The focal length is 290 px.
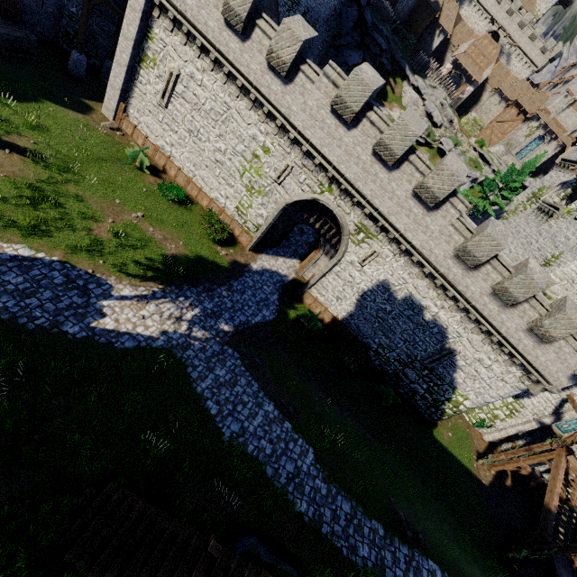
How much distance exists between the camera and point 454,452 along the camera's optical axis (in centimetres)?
2209

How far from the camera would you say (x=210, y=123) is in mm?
17859

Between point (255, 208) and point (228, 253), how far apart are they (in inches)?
139

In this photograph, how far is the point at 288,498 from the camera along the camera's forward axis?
437 inches

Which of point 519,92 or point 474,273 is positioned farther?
point 519,92

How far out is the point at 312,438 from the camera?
44.4ft

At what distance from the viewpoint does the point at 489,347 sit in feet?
59.5

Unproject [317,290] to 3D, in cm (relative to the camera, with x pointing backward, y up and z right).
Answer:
(-2064, -16, 210)

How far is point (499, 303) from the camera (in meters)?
16.2

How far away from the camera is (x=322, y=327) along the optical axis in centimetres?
1962

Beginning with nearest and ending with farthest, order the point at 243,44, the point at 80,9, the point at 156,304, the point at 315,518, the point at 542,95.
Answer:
the point at 315,518, the point at 156,304, the point at 243,44, the point at 80,9, the point at 542,95

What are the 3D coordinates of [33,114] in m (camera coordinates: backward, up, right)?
(-15.87, 9.55, -14.01)

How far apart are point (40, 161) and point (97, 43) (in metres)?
13.6

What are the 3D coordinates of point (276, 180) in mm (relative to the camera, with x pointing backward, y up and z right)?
(-17891, 6681, -755)

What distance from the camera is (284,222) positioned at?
2188cm

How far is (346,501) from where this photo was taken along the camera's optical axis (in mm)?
12109

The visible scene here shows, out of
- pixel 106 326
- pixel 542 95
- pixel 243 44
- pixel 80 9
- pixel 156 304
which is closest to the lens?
pixel 106 326

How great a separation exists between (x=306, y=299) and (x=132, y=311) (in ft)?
38.4

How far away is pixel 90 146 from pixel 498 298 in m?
25.2

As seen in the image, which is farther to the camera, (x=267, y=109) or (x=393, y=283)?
(x=393, y=283)

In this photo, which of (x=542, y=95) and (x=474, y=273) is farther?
(x=542, y=95)

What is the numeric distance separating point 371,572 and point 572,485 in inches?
853

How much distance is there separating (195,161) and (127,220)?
6706mm
